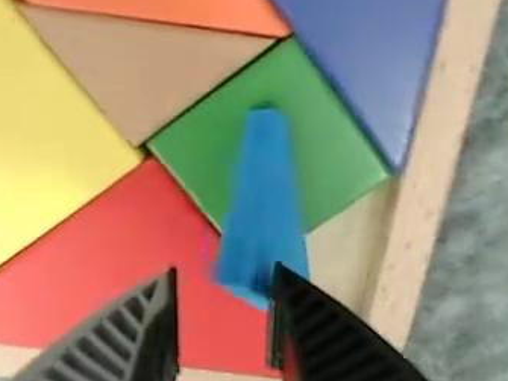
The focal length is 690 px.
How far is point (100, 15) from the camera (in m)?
0.120
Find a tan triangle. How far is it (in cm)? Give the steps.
Location: (135, 69)
Edge pixels: (129, 141), (145, 23)
Span in the image = √((145 − 129)² + (141 − 23)²) = 119 px
Physical span ≈ 2.2 cm
Depth = focal length × physical span / span in the image = 690 × 2.2 / 119 = 12.8 cm
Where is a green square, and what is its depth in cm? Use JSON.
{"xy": [335, 144], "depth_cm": 13.0}
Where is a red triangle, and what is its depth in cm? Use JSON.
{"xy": [99, 270], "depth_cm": 14.2}
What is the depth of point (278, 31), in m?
0.122
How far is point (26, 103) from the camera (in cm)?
12.6
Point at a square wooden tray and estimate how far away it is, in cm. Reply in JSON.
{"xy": [482, 37], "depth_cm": 12.2}
